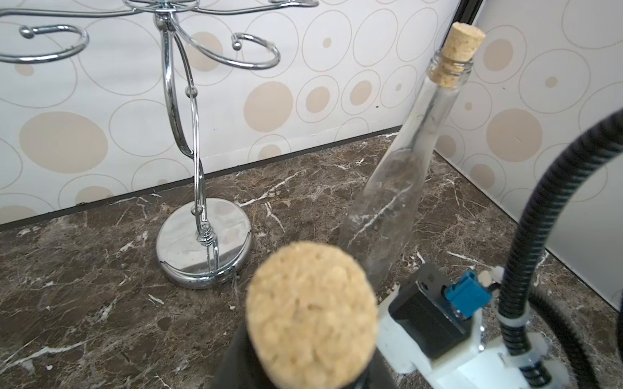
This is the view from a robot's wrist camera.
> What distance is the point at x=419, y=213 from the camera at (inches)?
Looks like 21 inches.
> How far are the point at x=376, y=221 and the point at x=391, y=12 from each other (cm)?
Roughly 42 centimetres.
